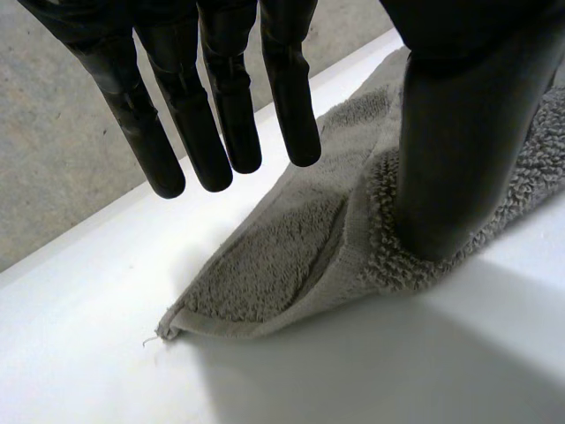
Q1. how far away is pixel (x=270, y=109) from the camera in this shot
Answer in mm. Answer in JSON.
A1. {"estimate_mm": 597}

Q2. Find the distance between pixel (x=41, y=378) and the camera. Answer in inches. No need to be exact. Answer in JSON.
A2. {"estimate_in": 9}

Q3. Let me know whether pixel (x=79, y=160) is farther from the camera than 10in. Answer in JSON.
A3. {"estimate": true}

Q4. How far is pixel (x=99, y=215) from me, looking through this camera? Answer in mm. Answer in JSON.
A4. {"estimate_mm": 525}

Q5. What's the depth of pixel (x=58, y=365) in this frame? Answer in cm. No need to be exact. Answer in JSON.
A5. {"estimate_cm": 23}

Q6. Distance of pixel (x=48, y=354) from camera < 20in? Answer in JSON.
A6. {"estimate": true}

